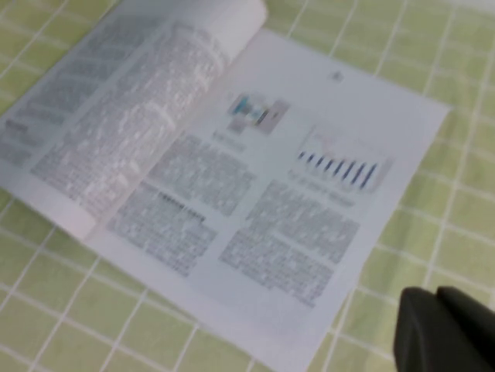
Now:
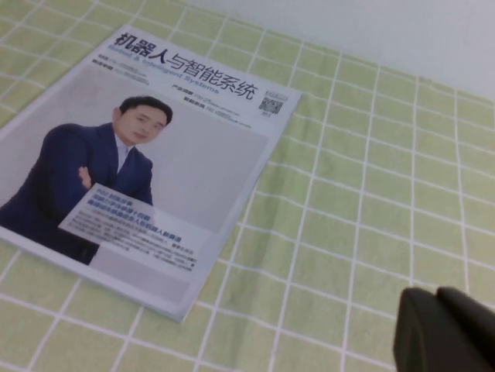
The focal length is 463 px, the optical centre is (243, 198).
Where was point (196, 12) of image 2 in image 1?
out of view
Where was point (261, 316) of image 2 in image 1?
[383, 347]
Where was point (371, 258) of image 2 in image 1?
out of view
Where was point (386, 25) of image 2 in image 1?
out of view
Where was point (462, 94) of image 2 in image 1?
out of view
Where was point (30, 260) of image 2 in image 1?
[175, 273]
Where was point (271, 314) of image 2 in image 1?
[394, 345]
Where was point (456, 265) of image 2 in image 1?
out of view
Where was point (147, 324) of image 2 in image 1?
[273, 344]
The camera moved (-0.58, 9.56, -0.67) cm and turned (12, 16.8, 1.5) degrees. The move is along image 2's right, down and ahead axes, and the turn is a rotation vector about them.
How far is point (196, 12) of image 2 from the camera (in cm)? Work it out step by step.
Same point in image 1: out of view, so can't triangulate
Estimated depth ~ 57.9 cm
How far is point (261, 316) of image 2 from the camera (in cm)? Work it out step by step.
Same point in image 1: (383, 347)
Lens distortion: small
Without the rotation = (383, 347) rotated by (-12, -16.8, -1.5) degrees = (254, 452)
Disparity in y = 452 - 316 = 136 px
Pixels from centre = 452 - 198 = 254 px
Depth = (focal length * move down - pixels from centre * move ahead) / disparity = (463 * 9.56 - 254 * (-0.67)) / 136 = (4426.28 - (-170.18)) / 136 = 4596.46 / 136 = 33.8 cm
